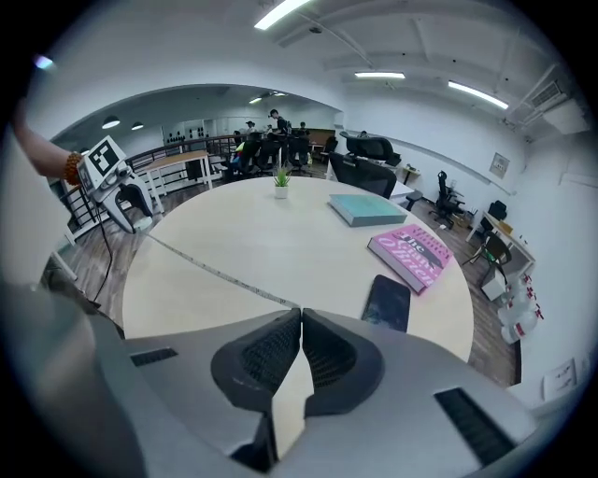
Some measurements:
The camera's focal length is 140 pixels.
**What's the spatial distance between the spot at pixel (198, 139) and the tape at (210, 269)? Tell me briefly.**
It's about 3.717 m.

**Is it the case that the spot at pixel (393, 161) is closer to the camera than the tape at (210, 269)? Reply YES or NO.**
NO

**How distant is the spot at pixel (360, 332) from the spot at pixel (326, 246)? Tell me briefly.**
Estimated: 0.262 m.

**Has the spot at pixel (326, 246) got more than 0.2 m of space between it and the camera? Reply YES or NO.**
YES

**Tell me how far into the scene the spot at pixel (215, 236) sits, measured from the camera. Tell me briefly.**
0.316 m, roughly.

**What's the depth to the spot at pixel (360, 332)? Tell me briefly.**
It's about 0.064 m away.

**Looking at this photo, what's the depth of the spot at pixel (182, 274)? Tell me briefly.**
I'd estimate 0.219 m.

**What distance separates the spot at pixel (399, 168) from the camera? Tell me briefly.**
About 3.569 m.

